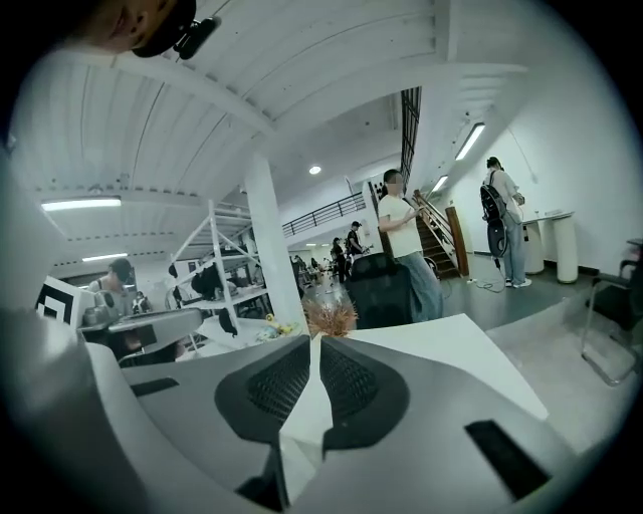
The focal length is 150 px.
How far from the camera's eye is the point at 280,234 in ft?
5.210

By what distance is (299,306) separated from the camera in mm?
1582

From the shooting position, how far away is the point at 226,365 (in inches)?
2.49

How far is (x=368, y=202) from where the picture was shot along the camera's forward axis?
3121 mm

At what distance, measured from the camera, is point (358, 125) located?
159.68 inches

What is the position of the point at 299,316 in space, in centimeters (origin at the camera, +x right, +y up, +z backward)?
(-20.8, -60.7, -154.8)

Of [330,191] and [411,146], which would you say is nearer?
[411,146]

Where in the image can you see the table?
(453, 351)

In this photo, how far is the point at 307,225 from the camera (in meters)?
6.973

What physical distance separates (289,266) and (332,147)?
5.454 meters

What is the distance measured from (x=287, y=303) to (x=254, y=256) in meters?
0.613

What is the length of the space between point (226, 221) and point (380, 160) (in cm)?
688.5

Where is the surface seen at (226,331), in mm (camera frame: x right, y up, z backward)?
(-788, -613, -1099)

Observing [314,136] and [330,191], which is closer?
[314,136]

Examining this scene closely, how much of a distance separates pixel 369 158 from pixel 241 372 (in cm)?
745.9

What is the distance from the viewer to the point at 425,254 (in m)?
2.857

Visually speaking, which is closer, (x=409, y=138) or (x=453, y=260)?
(x=453, y=260)

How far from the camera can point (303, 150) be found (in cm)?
472.5
